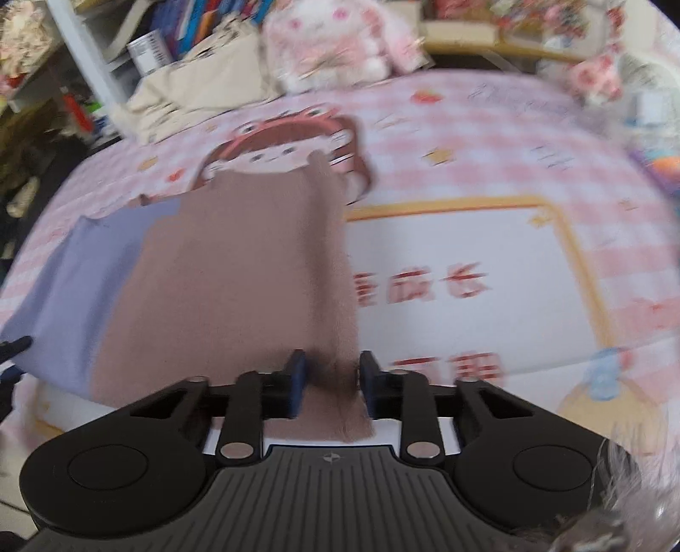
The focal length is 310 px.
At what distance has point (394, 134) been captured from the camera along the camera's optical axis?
0.992 feet

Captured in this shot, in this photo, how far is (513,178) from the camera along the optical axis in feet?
0.782

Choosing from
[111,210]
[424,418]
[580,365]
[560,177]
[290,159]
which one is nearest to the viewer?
[424,418]

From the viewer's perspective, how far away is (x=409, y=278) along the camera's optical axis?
0.206 metres

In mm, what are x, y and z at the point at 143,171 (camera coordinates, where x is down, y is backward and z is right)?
(-165, -392, -275)

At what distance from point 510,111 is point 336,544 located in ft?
1.403

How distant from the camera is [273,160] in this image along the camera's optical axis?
317mm

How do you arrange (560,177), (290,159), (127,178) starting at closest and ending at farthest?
(560,177) < (290,159) < (127,178)

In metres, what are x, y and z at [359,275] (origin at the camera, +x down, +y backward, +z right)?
(-0.005, -0.214, 0.021)

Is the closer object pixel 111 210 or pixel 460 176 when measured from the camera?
pixel 460 176

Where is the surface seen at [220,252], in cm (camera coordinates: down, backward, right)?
(-1.9, -18.7, -6.7)

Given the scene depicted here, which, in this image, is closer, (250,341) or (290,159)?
(250,341)

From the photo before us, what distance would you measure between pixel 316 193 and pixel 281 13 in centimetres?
33.9

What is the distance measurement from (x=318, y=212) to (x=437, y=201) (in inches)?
4.26

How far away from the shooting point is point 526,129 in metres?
0.276

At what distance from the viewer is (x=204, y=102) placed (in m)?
0.425

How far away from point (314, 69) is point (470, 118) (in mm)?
221

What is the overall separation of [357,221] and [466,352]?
5.03 inches

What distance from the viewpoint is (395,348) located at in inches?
7.13

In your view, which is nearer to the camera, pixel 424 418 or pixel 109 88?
pixel 424 418

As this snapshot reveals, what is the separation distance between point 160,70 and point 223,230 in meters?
0.465

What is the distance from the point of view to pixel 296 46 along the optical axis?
0.343m

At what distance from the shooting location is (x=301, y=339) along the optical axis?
149mm
